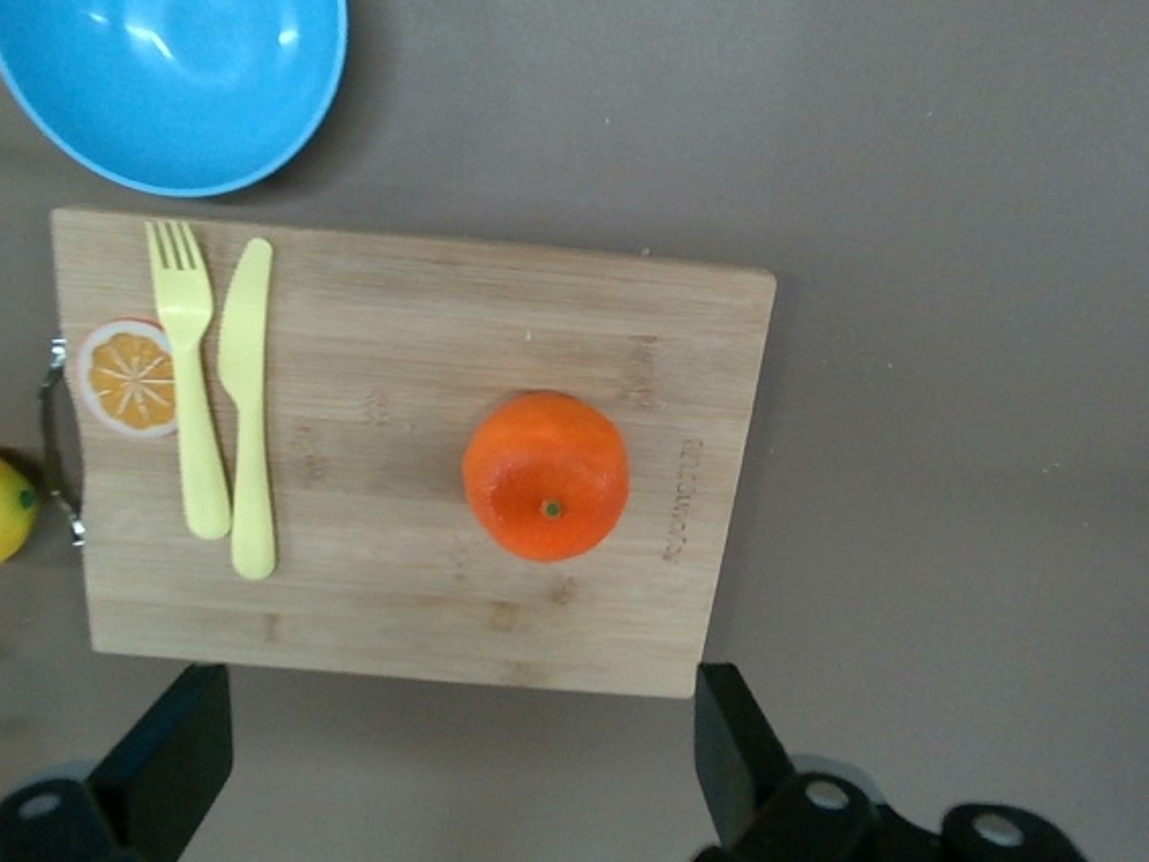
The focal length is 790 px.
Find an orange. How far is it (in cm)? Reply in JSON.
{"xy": [546, 476], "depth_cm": 33.2}
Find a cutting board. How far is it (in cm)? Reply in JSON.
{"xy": [401, 334], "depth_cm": 37.1}
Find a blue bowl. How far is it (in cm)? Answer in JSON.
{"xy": [163, 19], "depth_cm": 33.0}
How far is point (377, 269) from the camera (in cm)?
36.2
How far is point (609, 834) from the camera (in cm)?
48.3
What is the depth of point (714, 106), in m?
0.35
